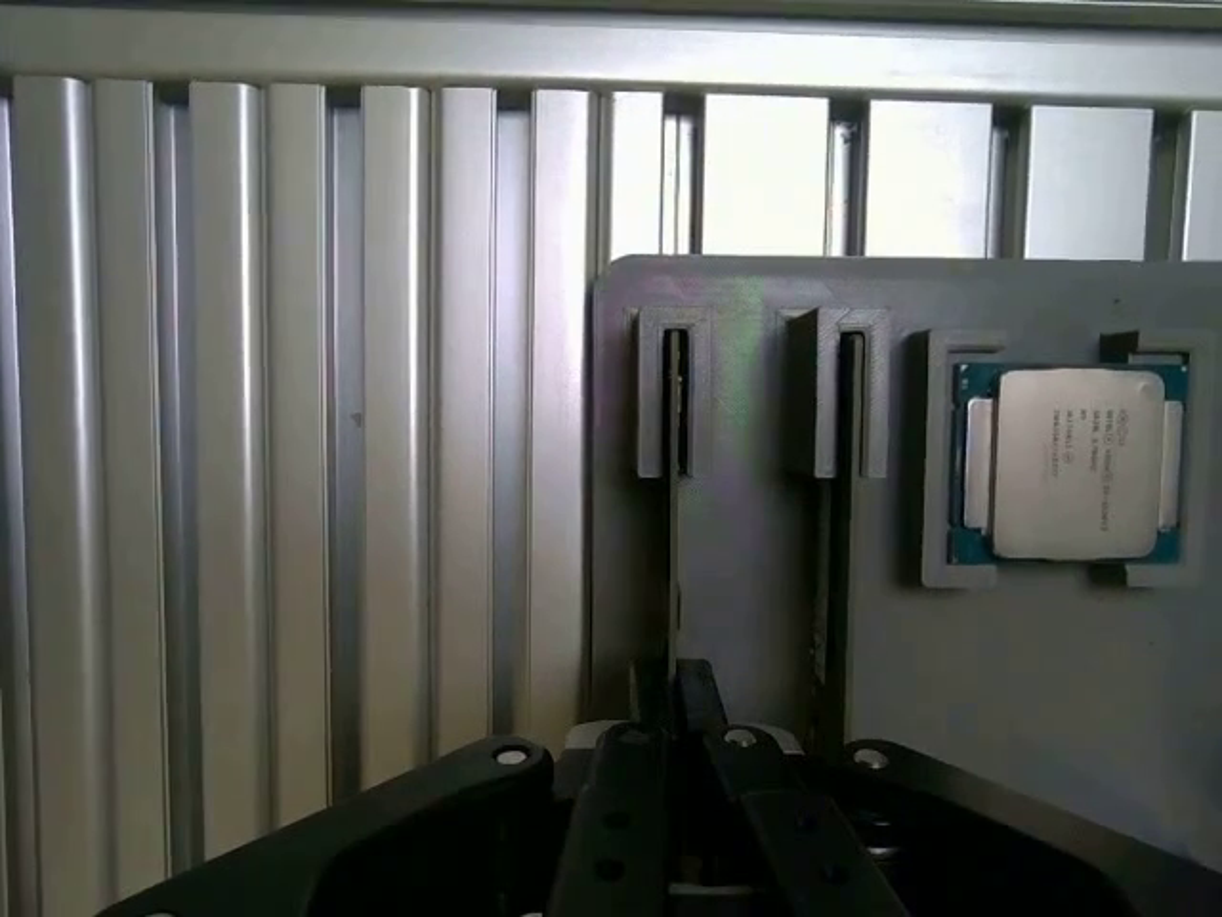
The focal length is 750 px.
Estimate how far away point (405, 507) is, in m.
0.18
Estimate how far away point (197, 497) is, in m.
0.18
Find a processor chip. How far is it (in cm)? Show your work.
Pixel: (1079, 430)
Edge pixels: (1074, 558), (1081, 369)
Apparent span = √((1081 − 1074)² + (558 − 369)²) = 189 px
Actual span ≈ 4.1 cm
Distance = focal length × actual span / apparent span = 750 × 4.1 / 189 = 16.3 cm
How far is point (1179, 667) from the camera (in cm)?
18.0
